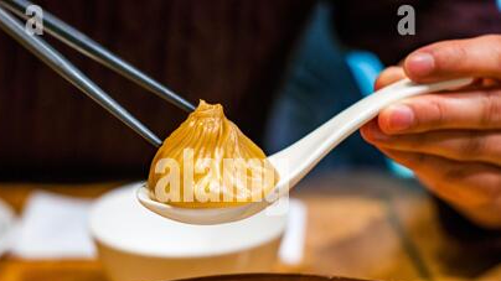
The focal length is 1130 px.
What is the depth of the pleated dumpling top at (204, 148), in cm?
35.8
